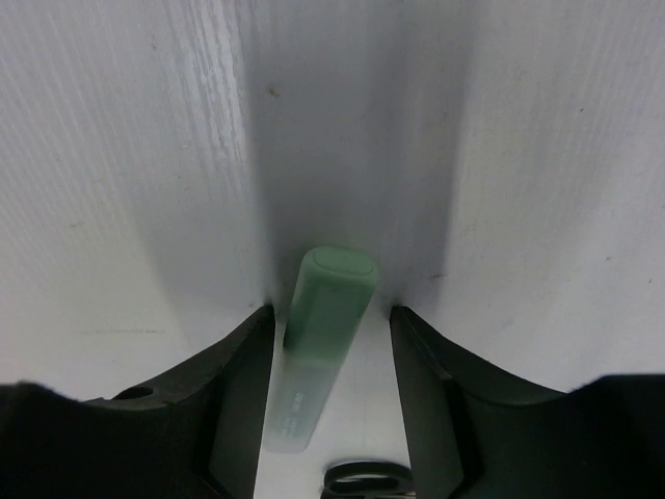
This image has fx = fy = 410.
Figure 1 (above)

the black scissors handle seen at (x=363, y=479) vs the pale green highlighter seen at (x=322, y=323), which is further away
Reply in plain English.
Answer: Comparing the black scissors handle seen at (x=363, y=479) with the pale green highlighter seen at (x=322, y=323), the object at greater depth is the black scissors handle.
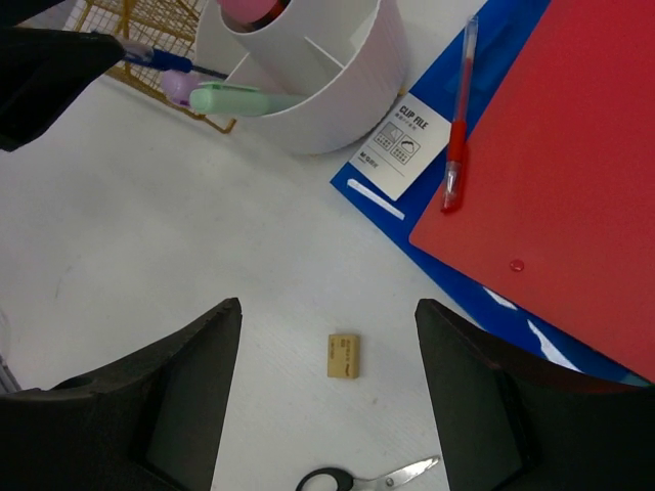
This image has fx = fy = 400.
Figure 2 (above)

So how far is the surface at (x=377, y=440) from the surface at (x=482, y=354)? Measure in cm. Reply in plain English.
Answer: Measured point to point, the surface at (x=377, y=440) and the surface at (x=482, y=354) are 23.2 centimetres apart.
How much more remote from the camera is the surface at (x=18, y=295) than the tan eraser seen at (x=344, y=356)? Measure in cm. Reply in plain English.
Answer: The front-to-back separation from the tan eraser seen at (x=344, y=356) back to the surface at (x=18, y=295) is 19.8 centimetres.
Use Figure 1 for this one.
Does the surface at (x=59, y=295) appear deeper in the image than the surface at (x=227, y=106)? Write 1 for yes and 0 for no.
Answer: 1
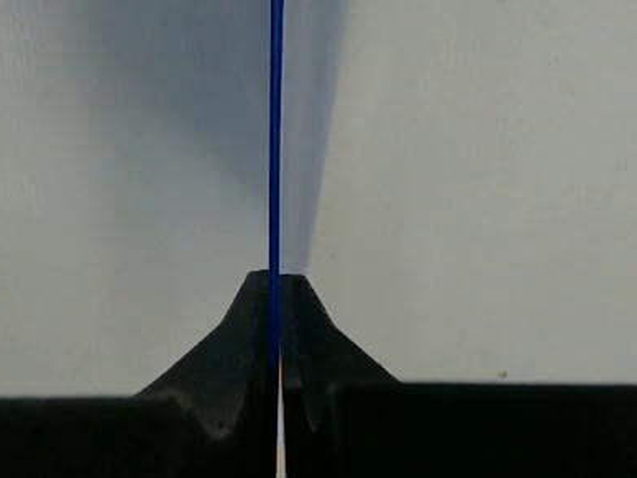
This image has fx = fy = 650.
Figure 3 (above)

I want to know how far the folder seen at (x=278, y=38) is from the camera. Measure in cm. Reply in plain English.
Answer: The distance between the lens and the folder seen at (x=278, y=38) is 38.0 centimetres.
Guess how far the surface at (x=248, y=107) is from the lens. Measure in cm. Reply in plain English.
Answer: The surface at (x=248, y=107) has a depth from the camera of 40.1 centimetres.
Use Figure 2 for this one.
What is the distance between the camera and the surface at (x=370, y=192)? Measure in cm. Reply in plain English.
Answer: In camera coordinates, the surface at (x=370, y=192) has a depth of 31.6 centimetres.
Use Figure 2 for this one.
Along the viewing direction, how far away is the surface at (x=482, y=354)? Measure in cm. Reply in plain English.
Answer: The surface at (x=482, y=354) lies at roughly 9.1 centimetres from the camera.
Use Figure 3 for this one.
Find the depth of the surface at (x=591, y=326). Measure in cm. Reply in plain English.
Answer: The distance between the lens and the surface at (x=591, y=326) is 57.4 centimetres.
